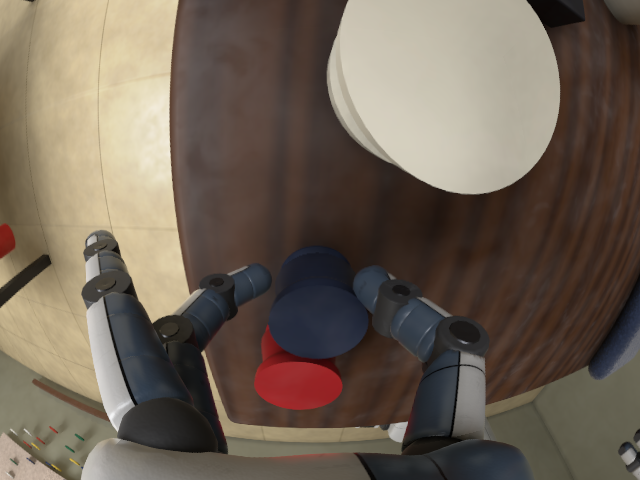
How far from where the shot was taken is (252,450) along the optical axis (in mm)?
1629

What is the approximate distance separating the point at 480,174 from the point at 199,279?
0.192 meters

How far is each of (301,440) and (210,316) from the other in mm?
2256

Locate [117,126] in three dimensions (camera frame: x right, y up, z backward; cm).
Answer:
(-78.7, 44.1, -78.3)

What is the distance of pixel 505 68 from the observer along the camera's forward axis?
0.072 metres

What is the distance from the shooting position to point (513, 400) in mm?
1784

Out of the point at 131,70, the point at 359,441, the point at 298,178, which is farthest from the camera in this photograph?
the point at 359,441

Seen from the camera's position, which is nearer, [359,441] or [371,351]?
[371,351]

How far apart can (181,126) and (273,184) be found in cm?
7.2

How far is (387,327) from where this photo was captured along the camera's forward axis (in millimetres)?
109

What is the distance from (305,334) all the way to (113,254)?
108 millimetres

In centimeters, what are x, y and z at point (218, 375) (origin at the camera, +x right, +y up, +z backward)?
(-10.3, -13.8, -24.0)

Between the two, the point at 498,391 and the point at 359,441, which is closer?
the point at 498,391

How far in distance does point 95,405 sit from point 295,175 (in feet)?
9.823

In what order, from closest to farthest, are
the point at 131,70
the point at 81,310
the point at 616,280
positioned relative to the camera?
the point at 616,280
the point at 131,70
the point at 81,310

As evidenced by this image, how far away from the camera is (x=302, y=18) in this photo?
12.2 centimetres

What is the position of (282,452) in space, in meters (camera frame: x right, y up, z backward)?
(-0.292, -1.655, -1.646)

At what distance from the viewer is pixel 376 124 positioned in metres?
0.082

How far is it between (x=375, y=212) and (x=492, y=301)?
0.151 metres

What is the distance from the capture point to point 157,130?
810 mm

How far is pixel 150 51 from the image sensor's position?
2.229 ft

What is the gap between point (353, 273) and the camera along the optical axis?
17.0 cm

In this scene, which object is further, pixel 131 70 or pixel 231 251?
pixel 131 70
